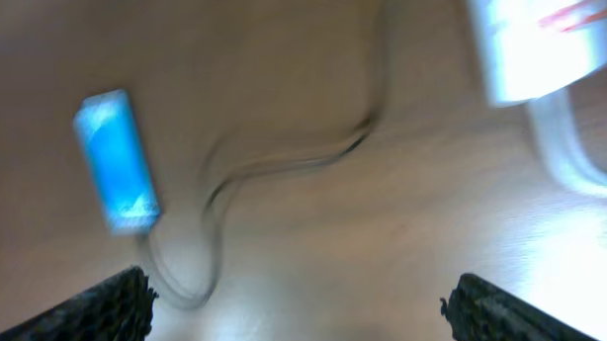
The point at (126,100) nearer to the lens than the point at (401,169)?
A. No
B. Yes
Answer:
A
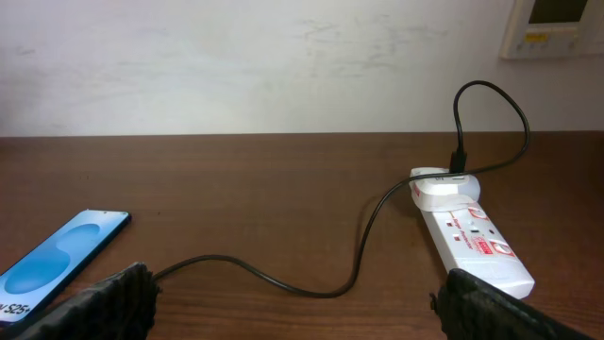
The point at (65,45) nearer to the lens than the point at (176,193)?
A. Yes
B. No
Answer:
B
